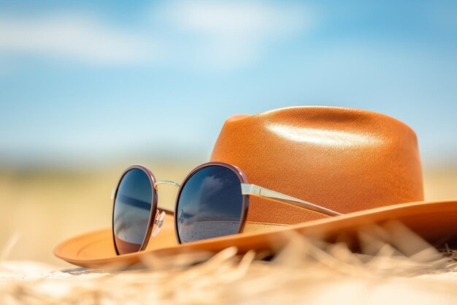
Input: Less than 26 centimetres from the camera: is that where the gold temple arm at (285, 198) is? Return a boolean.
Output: false
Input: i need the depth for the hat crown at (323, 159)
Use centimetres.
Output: 60.0 centimetres
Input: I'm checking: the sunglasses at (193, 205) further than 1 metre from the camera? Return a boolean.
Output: false
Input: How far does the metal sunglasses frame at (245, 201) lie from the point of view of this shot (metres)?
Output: 0.564 metres
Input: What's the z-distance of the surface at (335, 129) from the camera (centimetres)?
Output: 62.3 centimetres
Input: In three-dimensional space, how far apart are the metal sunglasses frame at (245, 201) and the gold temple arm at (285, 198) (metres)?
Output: 0.030 metres
